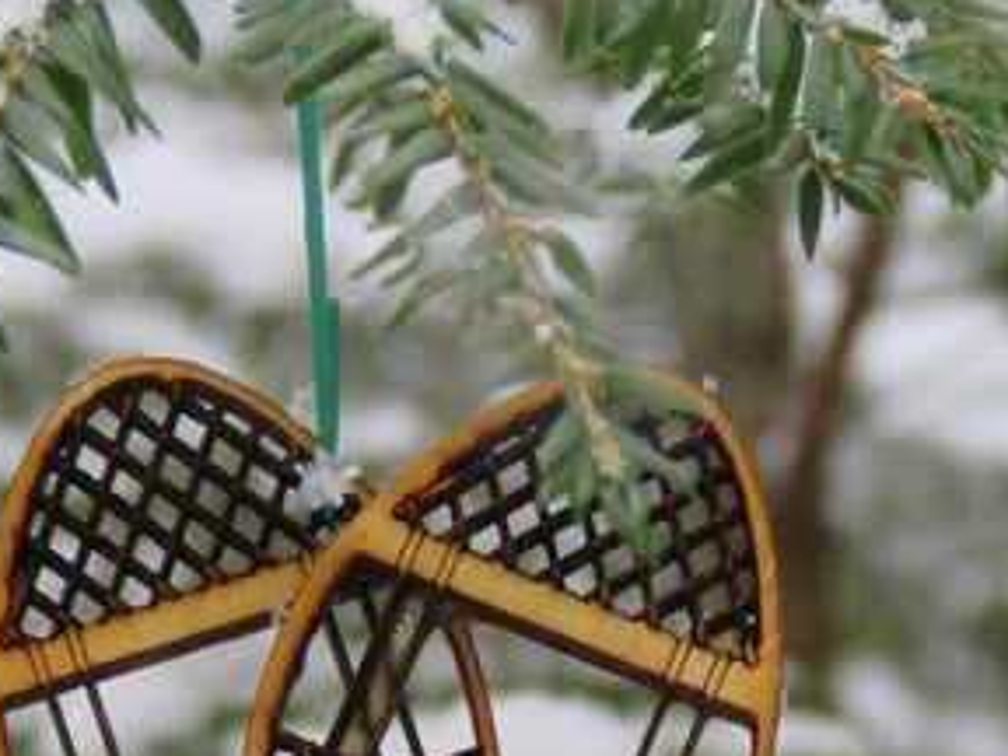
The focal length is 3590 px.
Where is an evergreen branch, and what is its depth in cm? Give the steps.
Location: (530, 278)
Endpoints: (435, 78), (624, 477)
Size in pixels = √((624 − 435)² + (477 − 78)²) = 441 px
Real size ≈ 3.3 cm
Distance from the camera = focal length × real size / size in pixels = 3590 × 3.3 / 441 = 26.9 cm
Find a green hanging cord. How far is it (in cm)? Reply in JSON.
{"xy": [316, 257], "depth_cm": 30.6}
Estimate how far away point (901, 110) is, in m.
0.288
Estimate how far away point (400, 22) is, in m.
0.274
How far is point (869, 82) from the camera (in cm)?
28.7
